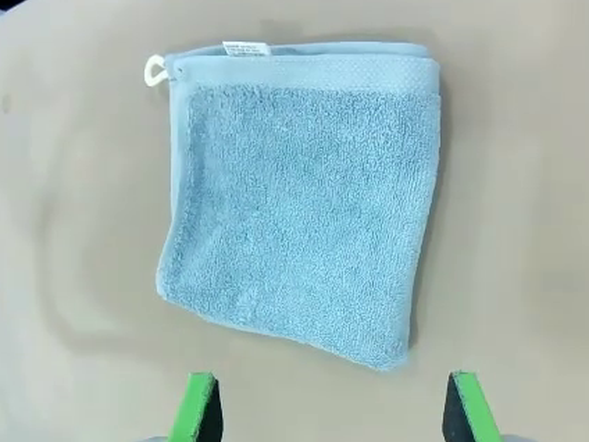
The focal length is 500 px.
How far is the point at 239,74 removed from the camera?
1.040 ft

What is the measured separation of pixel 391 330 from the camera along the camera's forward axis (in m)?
0.291

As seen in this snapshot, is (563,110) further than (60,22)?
No

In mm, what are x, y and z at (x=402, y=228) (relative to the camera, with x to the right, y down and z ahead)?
(62, 4, 285)

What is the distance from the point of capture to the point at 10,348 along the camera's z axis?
51.2cm

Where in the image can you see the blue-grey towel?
(306, 234)

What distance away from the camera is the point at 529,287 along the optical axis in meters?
0.258

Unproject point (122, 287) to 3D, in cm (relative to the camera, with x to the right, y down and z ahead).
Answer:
(-14.3, 5.3, 40.2)

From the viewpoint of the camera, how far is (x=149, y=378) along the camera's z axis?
404 mm

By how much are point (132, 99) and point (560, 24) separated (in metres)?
0.301

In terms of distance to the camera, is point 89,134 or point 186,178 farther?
point 89,134

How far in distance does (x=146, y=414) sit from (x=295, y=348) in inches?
7.04

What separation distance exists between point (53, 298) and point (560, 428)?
1.466 ft

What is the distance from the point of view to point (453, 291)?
279mm

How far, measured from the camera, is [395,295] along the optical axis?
0.288 metres

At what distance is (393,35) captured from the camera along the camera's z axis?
0.905 feet

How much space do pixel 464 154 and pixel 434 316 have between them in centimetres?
9.6
